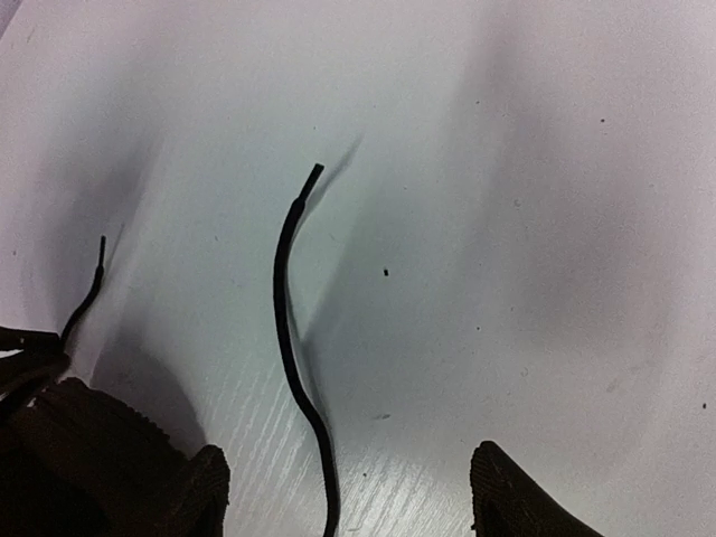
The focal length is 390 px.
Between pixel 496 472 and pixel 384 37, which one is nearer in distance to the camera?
pixel 496 472

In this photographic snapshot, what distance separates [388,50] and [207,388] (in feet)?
0.518

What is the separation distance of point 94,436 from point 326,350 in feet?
0.312

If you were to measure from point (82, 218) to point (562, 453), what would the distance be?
0.842ft

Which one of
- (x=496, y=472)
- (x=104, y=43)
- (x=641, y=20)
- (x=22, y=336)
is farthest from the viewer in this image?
(x=104, y=43)

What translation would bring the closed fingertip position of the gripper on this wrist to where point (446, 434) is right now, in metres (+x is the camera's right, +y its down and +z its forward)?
(0.031, 0.005, 0.027)

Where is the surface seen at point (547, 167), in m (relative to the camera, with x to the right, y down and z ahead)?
(0.068, -0.035, 0.118)

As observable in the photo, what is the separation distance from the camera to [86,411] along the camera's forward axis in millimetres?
118

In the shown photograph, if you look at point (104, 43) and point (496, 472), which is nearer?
point (496, 472)

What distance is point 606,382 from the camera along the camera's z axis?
0.348ft

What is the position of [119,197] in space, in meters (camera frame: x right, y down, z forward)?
(-0.121, -0.038, 0.175)

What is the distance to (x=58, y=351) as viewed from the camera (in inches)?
6.88

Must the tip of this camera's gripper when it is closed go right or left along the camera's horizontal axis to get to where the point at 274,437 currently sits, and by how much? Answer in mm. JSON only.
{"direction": "left", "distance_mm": 31}

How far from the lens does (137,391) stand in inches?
6.35

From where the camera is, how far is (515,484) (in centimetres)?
6.9

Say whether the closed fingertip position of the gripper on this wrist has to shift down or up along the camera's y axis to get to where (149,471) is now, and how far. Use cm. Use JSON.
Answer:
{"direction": "down", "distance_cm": 2.5}

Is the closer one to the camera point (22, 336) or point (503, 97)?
point (503, 97)

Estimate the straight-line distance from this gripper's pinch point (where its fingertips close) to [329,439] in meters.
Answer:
0.041

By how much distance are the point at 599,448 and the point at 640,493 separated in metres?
0.030

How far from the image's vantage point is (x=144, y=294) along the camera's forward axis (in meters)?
0.163

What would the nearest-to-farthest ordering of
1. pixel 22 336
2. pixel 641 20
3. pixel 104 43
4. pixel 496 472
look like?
1. pixel 496 472
2. pixel 641 20
3. pixel 22 336
4. pixel 104 43

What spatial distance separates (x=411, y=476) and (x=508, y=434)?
0.037 m

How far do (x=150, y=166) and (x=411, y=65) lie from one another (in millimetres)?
131

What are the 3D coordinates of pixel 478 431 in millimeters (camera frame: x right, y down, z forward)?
(43, 55, 118)

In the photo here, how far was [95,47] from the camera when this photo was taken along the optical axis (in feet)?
0.675

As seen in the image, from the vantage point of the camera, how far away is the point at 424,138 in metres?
0.132

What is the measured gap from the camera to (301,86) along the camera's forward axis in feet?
0.488
